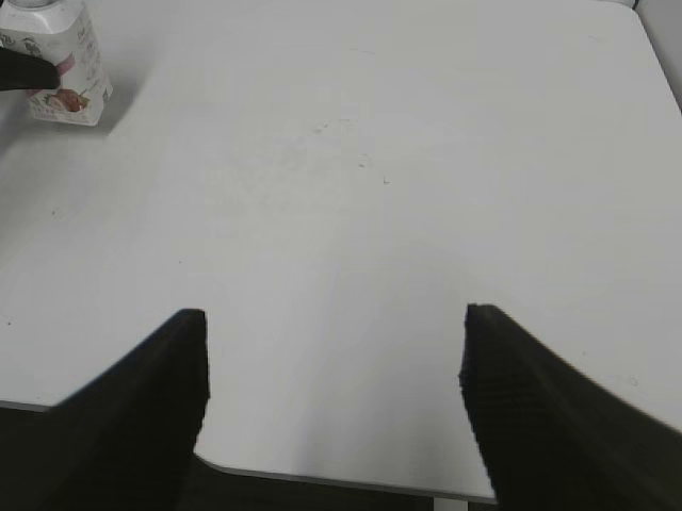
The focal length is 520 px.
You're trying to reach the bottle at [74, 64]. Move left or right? left
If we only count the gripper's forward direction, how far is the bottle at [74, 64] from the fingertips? roughly 34.6 cm
